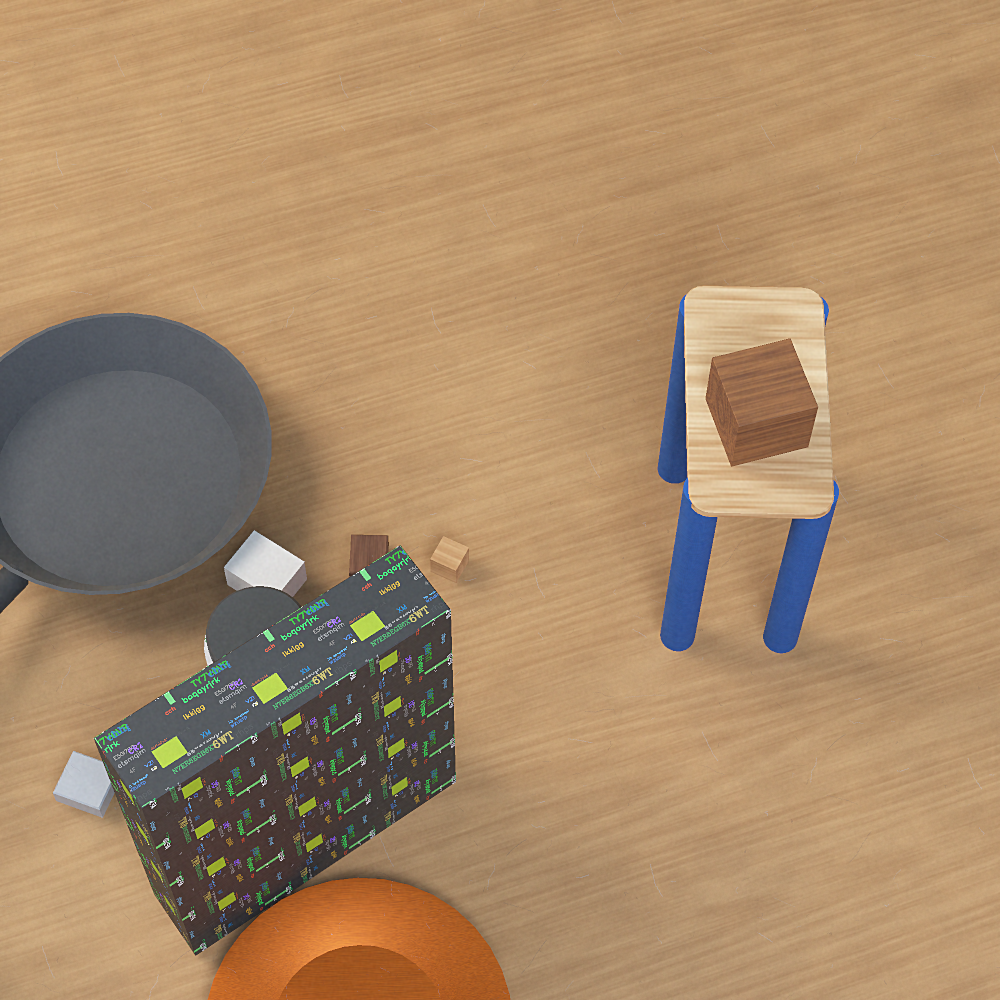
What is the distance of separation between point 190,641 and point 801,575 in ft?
1.48

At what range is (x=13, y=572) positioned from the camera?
5.574ft

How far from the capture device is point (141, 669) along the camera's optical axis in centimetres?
171.3

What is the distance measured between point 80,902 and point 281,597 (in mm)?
259

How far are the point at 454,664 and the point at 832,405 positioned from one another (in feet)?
1.20

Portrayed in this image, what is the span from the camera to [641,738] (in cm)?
169.0

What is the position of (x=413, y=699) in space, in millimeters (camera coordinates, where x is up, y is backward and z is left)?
(-127, -1496, 55)

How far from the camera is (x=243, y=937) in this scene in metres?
1.60

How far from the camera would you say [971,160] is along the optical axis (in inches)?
76.00

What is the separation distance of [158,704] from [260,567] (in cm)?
34.0

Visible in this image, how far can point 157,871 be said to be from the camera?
1503 mm

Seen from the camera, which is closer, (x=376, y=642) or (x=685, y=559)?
(x=376, y=642)

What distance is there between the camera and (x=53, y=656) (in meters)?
1.72

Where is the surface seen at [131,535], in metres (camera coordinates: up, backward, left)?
(-0.027, -1.760, 0.276)

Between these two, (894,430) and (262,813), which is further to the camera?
(894,430)

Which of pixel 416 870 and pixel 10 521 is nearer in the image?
pixel 416 870

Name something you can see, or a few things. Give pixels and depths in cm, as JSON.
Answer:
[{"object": "box", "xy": [289, 749], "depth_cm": 143.0}, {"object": "block", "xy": [85, 785], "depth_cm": 165.2}]

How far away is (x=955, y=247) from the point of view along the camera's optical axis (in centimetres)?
189.0
